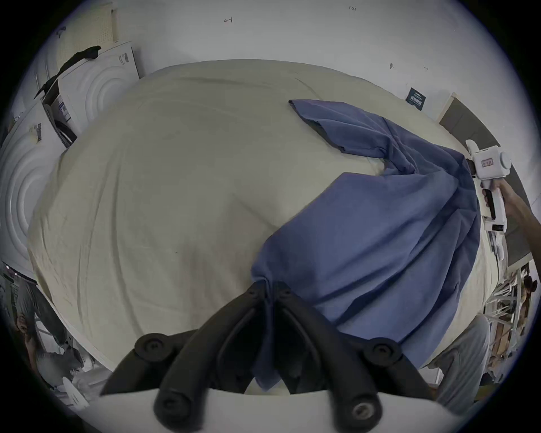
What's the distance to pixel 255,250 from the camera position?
Somewhere near 12.7cm.
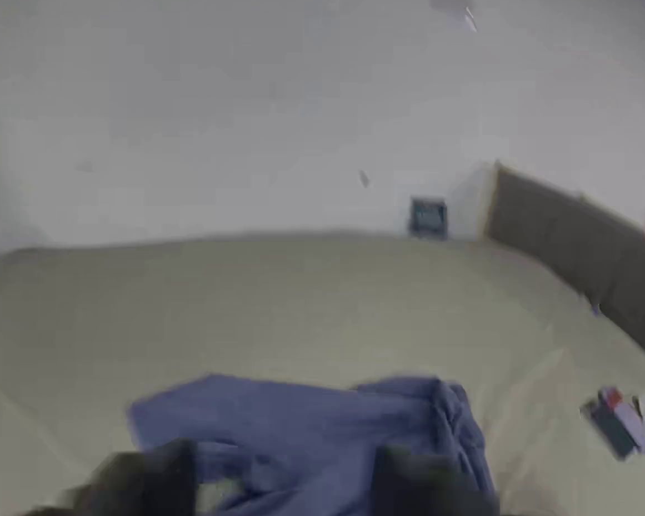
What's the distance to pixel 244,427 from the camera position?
Somewhere near 34.1cm.
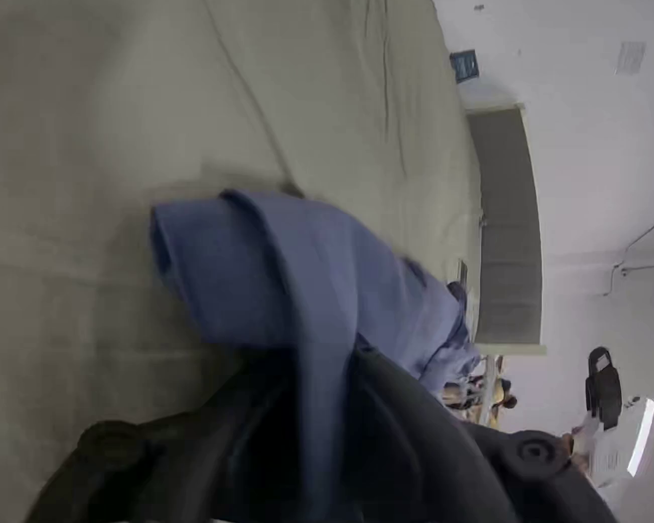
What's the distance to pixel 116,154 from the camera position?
Somewhere near 5.6cm.
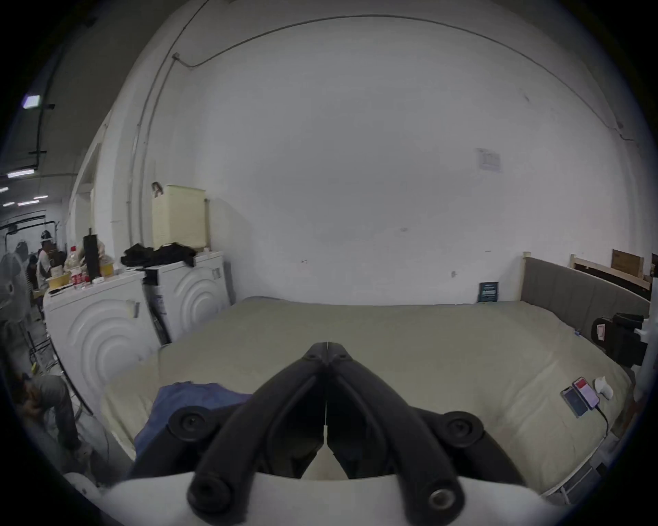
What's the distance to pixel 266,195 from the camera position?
Somewhere near 124.6cm.
